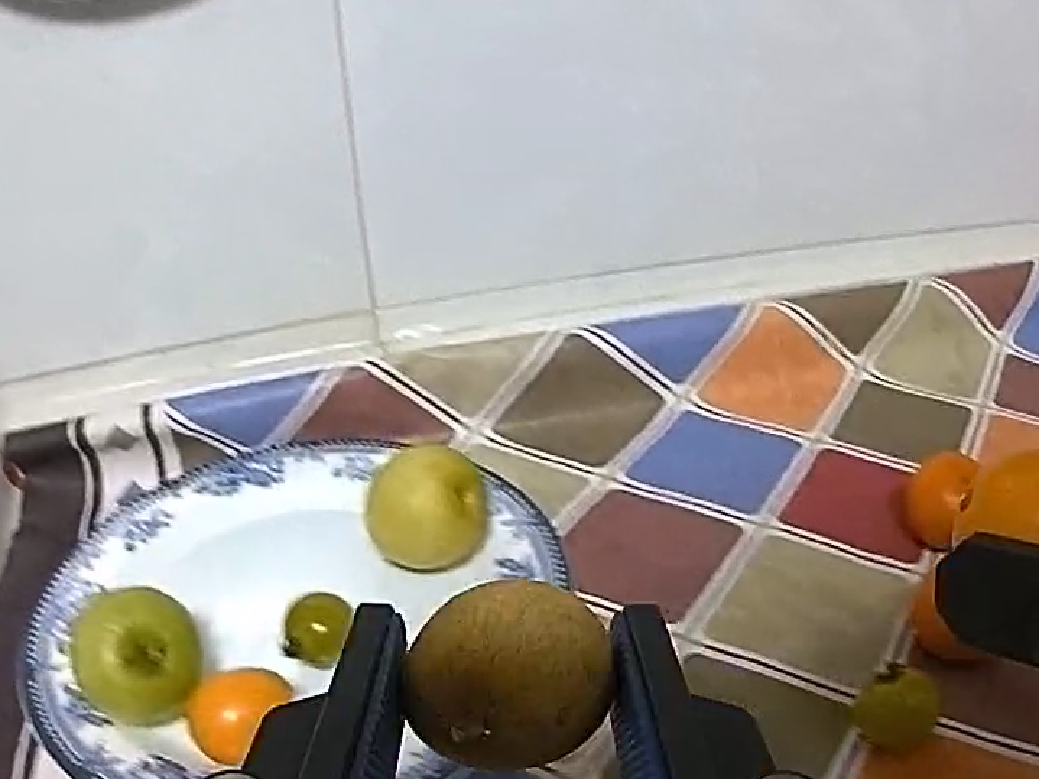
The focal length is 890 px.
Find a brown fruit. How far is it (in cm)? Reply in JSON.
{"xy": [512, 671], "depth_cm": 10.6}
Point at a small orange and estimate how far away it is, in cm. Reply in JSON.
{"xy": [230, 703], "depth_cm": 26.7}
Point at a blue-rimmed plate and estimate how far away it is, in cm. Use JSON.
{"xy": [246, 534], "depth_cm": 38.5}
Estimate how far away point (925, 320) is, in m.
0.48
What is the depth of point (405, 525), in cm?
34.1
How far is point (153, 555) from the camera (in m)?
0.37
